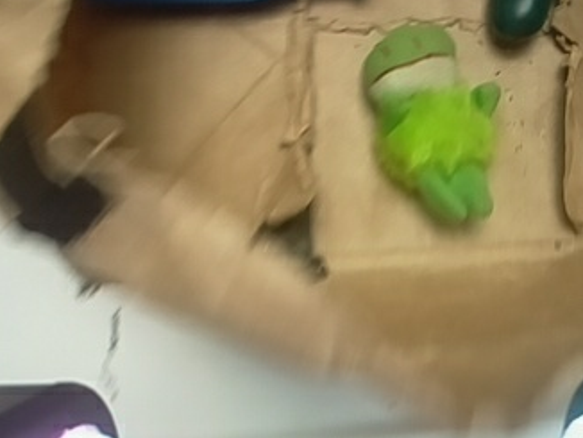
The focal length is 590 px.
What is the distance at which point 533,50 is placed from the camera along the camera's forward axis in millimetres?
236

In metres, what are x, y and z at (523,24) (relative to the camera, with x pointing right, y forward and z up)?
(0.089, 0.220, 0.075)

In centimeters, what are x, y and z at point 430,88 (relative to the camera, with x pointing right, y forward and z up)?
(5.0, 21.0, 4.7)

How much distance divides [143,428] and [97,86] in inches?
5.56

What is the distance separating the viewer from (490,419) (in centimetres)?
10.8

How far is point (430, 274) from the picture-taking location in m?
0.23

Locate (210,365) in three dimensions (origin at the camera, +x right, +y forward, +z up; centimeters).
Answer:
(-3.3, 24.1, -6.0)

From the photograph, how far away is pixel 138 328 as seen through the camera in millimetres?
244

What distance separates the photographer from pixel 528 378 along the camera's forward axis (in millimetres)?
114

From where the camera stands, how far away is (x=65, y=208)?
0.12 m

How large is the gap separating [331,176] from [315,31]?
6.0 centimetres

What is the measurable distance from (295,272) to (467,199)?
0.12 m

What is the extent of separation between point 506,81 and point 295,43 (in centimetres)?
8.8

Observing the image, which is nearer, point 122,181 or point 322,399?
point 122,181

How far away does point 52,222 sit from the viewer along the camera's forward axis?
4.97 inches

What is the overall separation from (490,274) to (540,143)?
0.06 meters

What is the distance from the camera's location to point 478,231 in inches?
9.22

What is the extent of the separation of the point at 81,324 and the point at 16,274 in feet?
0.11

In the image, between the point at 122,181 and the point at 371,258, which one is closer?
the point at 122,181

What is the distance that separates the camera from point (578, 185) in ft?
0.75

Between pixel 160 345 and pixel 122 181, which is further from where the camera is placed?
pixel 160 345
